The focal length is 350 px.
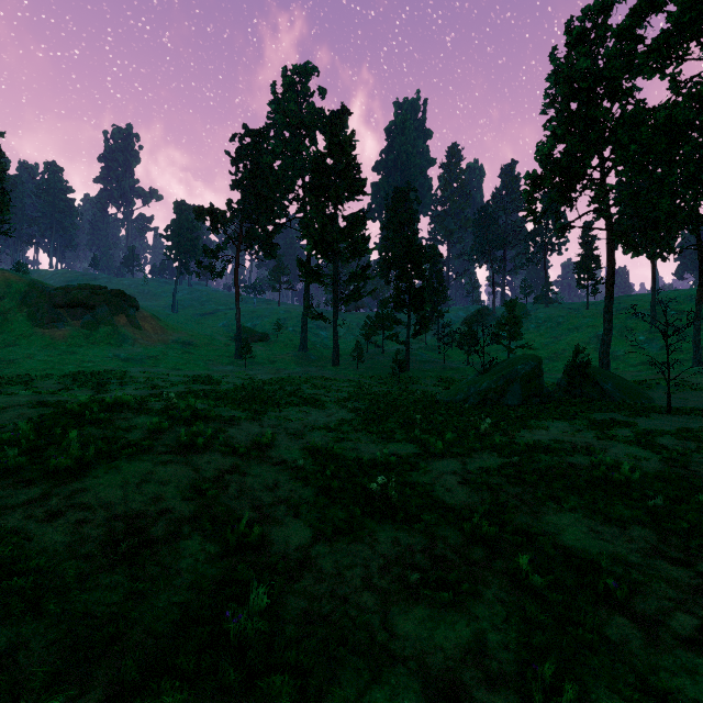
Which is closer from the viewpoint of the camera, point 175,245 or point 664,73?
point 664,73

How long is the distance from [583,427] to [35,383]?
36.7 metres

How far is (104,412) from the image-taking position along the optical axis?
1091 centimetres

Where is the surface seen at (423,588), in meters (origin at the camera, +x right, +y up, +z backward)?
(1.02, -3.34, -4.96)

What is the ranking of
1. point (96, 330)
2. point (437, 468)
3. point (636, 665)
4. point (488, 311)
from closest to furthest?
point (636, 665), point (437, 468), point (96, 330), point (488, 311)

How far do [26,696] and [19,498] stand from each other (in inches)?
136

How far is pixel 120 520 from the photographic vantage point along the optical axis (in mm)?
5480

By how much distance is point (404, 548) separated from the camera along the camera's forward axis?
20.1ft

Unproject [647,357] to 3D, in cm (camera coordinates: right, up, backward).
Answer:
(3395, -69, -4031)

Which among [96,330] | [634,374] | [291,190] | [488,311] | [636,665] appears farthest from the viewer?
[488,311]

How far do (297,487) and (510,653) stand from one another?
18.4 feet

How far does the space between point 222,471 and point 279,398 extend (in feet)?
48.4

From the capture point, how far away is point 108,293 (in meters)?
47.4

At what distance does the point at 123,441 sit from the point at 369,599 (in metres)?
6.63

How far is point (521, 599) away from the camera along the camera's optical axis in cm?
490

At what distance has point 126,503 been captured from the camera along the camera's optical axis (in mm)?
5836

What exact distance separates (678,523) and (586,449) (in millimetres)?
5237

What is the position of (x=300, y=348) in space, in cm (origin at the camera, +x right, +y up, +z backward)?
(-795, 43, -5469)

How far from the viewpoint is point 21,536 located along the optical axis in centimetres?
470

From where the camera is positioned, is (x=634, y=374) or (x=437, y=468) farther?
(x=634, y=374)

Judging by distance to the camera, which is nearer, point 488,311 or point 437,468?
point 437,468

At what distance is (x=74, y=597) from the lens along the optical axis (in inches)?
162

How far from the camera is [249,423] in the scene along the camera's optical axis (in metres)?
13.3
